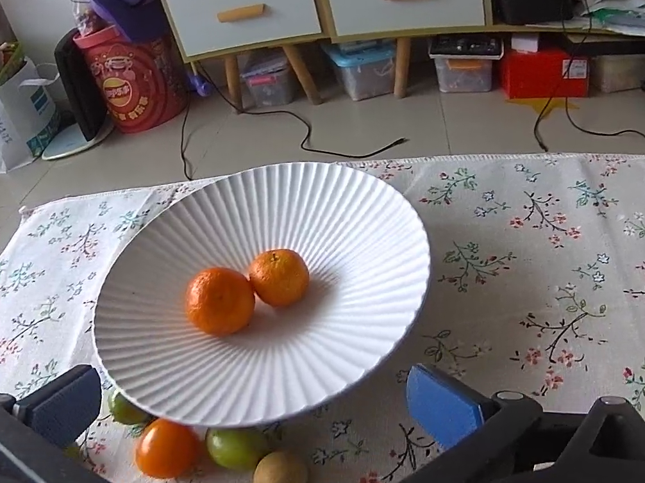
How much jaw opening does the small orange located at [220, 297] require?
=> 4.1 cm
How far does the camera sit from the white plate located at [362, 242]?
=> 29.3 cm
Kindly provide the distance between the small orange located at [220, 297] and the white plate located at [362, 242].
=> 9.5 cm
Depth-wise, the red tomato located at [167, 448] or the small orange located at [220, 297]: which comes first?
=> the red tomato
